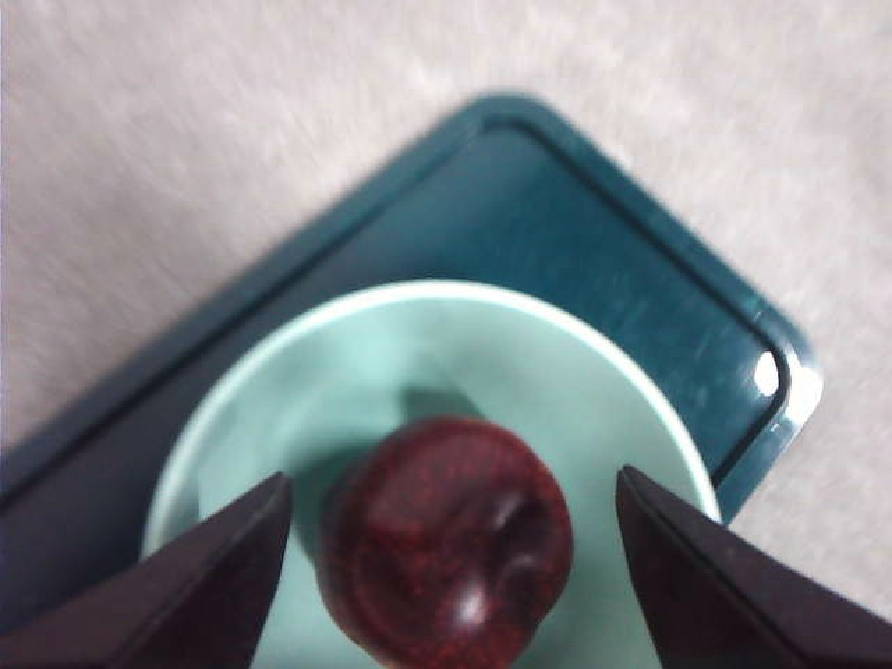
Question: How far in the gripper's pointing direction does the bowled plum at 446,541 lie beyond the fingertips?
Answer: 0.5 centimeters along the approach axis.

